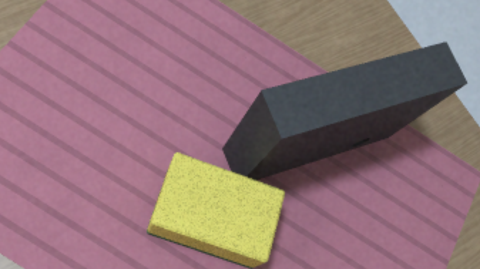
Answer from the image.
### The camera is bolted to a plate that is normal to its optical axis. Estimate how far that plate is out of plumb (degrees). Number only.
63

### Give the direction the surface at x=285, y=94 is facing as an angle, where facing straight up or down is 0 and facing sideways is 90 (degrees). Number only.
0

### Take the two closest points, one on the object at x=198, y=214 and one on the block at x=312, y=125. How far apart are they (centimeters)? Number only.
0.4

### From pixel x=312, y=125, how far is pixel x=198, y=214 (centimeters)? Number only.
10.8

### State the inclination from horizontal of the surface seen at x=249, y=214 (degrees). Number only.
0

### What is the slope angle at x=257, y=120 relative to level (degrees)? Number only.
90

